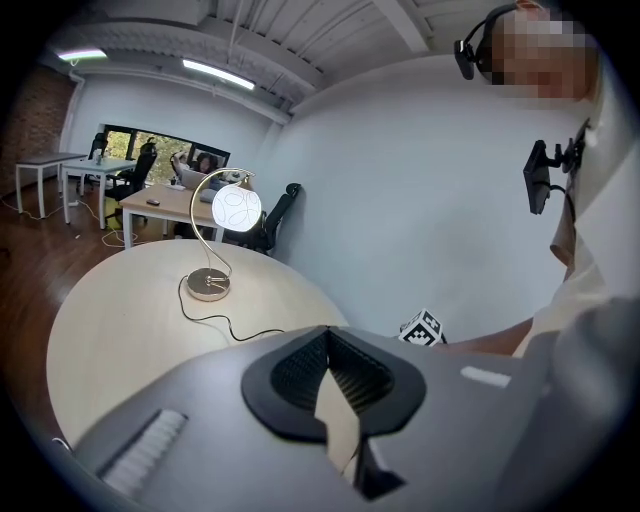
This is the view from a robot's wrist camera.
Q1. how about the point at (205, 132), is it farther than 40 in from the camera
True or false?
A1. true

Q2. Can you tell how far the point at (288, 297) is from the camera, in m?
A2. Roughly 0.606 m.

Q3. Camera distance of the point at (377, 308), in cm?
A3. I'd estimate 84.5 cm.

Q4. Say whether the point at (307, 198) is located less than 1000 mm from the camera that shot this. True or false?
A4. false

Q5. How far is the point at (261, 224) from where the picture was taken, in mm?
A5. 1591 mm.

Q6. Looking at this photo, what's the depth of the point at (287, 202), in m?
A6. 1.611 m from the camera.

